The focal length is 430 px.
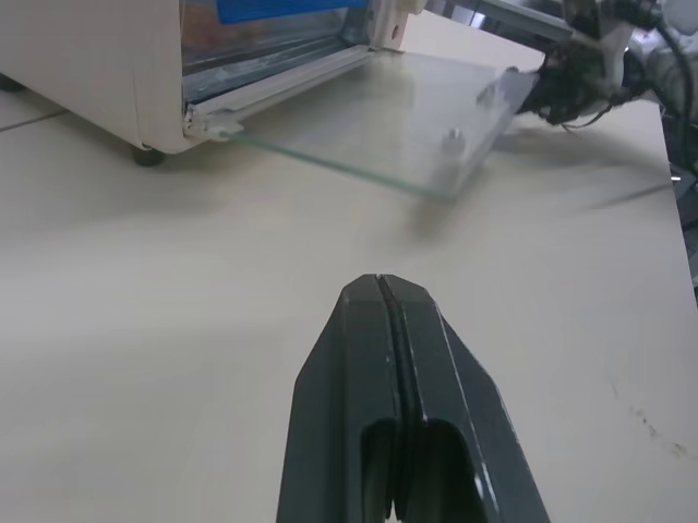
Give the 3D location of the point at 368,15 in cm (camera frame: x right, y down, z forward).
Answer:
(1.8, -22.9, 39.4)

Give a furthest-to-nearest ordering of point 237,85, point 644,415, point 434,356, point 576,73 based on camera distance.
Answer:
point 576,73 > point 237,85 > point 644,415 > point 434,356

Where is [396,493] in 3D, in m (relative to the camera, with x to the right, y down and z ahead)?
(0.007, 0.035, 0.064)

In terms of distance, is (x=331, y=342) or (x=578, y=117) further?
(x=578, y=117)

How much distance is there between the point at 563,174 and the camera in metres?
0.320

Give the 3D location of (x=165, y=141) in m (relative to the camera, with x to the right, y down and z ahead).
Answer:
(-0.089, -0.059, 0.208)

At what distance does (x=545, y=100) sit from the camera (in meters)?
0.374

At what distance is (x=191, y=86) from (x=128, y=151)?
4.7cm

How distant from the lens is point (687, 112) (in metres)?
0.353

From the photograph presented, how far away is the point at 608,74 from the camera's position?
34.2 centimetres

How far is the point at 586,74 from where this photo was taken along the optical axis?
34.8cm

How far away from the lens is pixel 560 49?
35.4cm

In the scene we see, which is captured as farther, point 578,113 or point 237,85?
point 578,113

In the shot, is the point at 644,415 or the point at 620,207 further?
the point at 620,207

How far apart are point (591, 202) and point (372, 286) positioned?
27.7cm

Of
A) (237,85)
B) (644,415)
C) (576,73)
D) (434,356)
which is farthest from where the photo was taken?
(576,73)

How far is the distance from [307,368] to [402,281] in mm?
28

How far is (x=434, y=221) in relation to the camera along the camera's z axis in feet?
0.785

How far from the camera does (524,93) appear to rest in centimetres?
37.2

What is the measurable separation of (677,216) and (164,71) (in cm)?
35.0

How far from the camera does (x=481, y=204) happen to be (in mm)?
264

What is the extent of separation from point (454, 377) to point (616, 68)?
37.9 centimetres

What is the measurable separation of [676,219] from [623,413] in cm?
21.1
